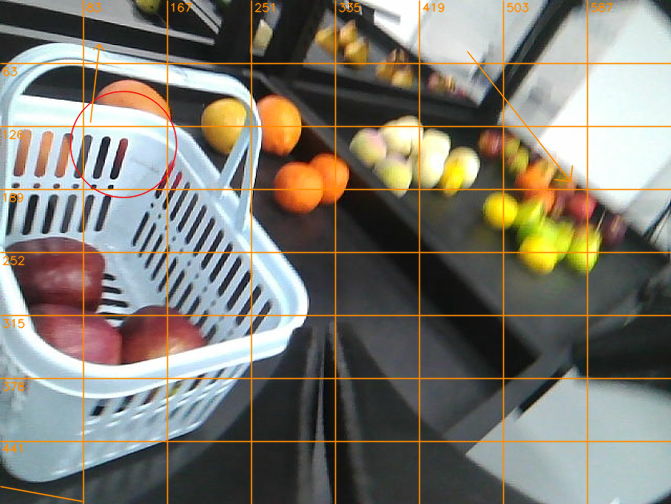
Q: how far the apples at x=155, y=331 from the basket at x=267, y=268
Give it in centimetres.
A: Approx. 9.8 cm.
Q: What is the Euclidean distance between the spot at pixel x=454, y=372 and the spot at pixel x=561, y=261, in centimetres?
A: Approx. 67.0 cm.
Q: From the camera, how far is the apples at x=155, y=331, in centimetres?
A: Approx. 39.9 cm.
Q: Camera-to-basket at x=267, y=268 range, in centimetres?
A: Approx. 40.3 cm.
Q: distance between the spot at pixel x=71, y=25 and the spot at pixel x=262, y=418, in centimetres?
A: Approx. 88.2 cm.
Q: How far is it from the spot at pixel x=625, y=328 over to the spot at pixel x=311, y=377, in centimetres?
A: Approx. 33.0 cm.
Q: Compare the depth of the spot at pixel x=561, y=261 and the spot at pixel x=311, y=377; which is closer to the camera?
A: The spot at pixel x=311, y=377.
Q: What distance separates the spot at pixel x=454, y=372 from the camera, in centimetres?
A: Approx. 67.4 cm.
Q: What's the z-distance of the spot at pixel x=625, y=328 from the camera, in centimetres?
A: Approx. 35.0 cm.
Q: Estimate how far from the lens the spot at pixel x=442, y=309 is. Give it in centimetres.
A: Approx. 76.0 cm.
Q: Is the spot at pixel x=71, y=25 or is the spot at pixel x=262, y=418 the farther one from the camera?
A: The spot at pixel x=71, y=25.
